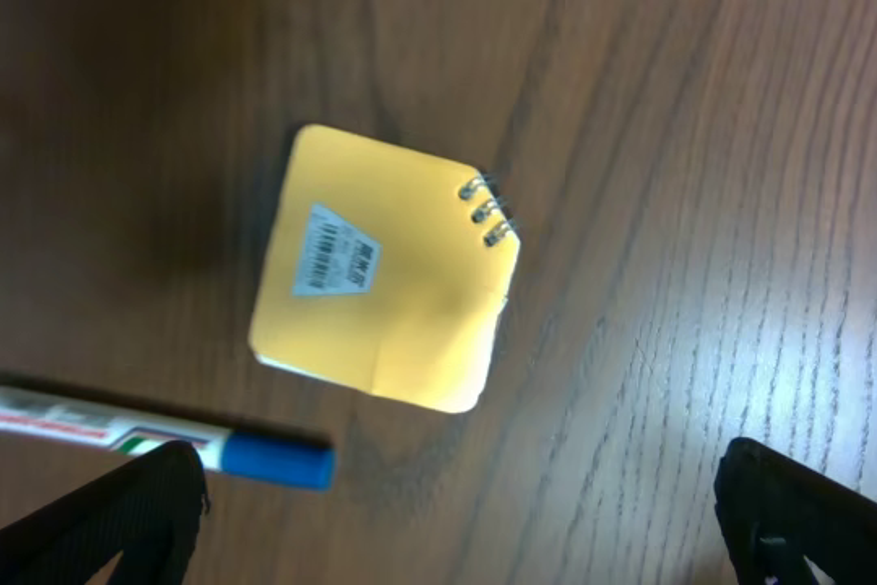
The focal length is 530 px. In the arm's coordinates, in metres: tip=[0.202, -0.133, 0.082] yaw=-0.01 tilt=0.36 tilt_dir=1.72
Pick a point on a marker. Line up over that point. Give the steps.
Marker: pixel (8, 408)
Going straight down, the gripper lands at: (471, 378)
Offset right in the image ~ -0.168 m
Offset up in the image ~ -0.017 m
Image right, in the arm's axes = (cos(yaw), sin(yaw)) = (cos(-0.01), sin(-0.01)) = (1.000, -0.010)
Image up, in the arm's axes = (-sin(yaw), cos(yaw)) = (0.010, 1.000)
Move = offset right * image right + offset up * image up = -0.168 * (1.000, -0.010) + (-0.017) * (0.010, 1.000) = (-0.168, -0.015) m
Target = tip + move = (0.202, -0.133) + (-0.168, -0.015) = (0.034, -0.148) m
Distance to move = sqrt((-0.168)**2 + (-0.015)**2) = 0.169 m
Already lined up (within 0.02 m)? 0.169 >= 0.02, so no
